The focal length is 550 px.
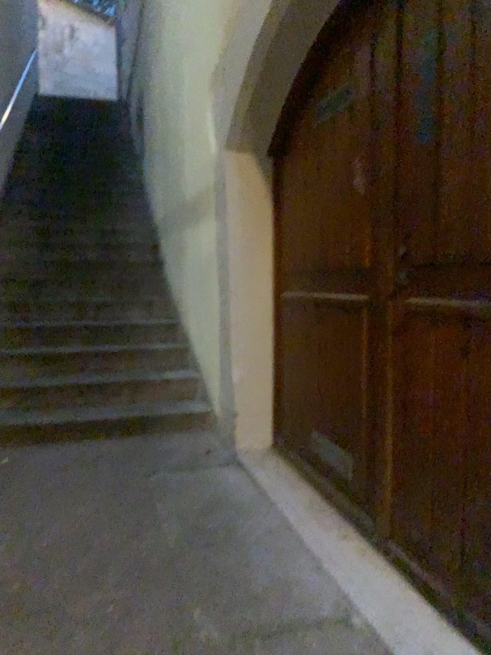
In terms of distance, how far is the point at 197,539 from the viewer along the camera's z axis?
6.80ft

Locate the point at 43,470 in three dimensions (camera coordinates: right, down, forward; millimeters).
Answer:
(-1010, 756, 2764)

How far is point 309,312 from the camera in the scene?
272 centimetres

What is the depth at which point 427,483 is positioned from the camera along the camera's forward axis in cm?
179

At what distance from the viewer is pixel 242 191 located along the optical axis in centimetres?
298

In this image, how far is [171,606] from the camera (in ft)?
5.51

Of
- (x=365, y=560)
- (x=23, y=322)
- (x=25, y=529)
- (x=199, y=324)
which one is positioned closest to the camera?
(x=365, y=560)

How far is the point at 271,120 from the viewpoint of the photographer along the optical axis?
2.86m

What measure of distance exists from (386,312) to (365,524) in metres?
0.84

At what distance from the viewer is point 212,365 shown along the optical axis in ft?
11.9

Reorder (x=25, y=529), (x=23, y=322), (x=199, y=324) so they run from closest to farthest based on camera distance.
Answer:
1. (x=25, y=529)
2. (x=199, y=324)
3. (x=23, y=322)

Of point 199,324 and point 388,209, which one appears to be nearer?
point 388,209

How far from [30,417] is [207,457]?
1.19 m

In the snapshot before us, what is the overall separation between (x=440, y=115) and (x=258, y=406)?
1.88 m

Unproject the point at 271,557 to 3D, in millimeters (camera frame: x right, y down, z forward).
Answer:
(94, 842, 1950)

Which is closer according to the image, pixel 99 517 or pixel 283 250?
pixel 99 517

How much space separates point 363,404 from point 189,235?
229cm

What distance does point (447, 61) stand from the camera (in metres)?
1.63

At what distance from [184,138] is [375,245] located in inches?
102

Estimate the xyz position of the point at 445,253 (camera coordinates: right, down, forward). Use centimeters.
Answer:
(61, -20, 168)

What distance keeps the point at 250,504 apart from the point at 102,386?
171cm

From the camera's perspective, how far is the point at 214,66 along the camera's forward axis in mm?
3264

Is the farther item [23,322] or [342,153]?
[23,322]
